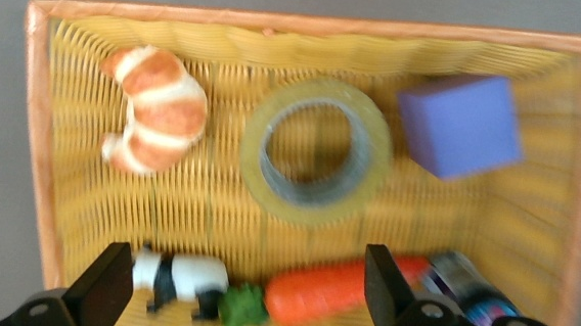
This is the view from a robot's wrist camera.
the croissant side relative to gripper (left/right): Left.
claw tip to the basket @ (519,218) distance: 26.8 cm.
the tape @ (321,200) forward offset from the fingertips along the approach axis: 14.4 cm.
